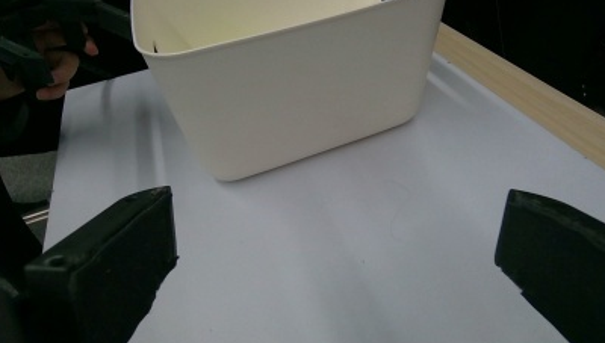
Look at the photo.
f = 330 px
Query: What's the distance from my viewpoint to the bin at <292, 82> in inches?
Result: I'd estimate 10.3 inches.
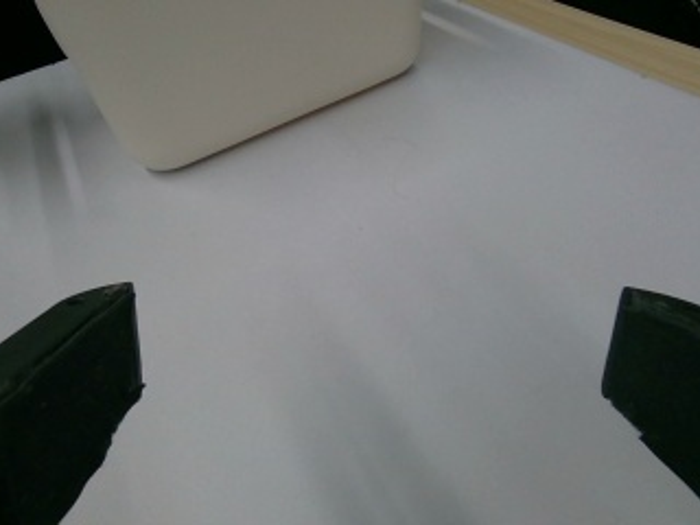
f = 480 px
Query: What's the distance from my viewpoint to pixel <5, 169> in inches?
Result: I'd estimate 14.5 inches.
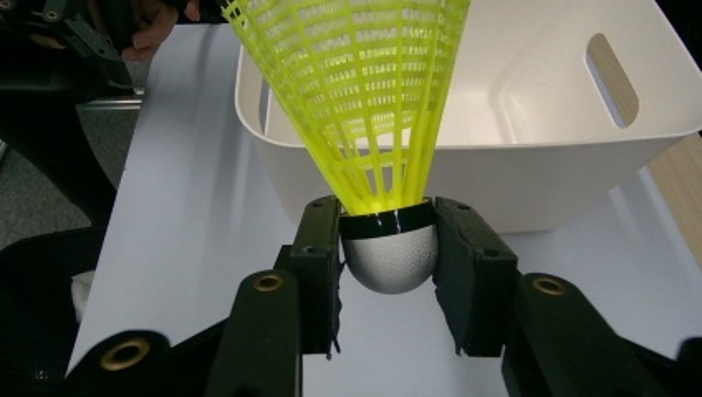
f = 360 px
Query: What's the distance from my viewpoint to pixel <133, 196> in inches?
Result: I'd estimate 13.0 inches.
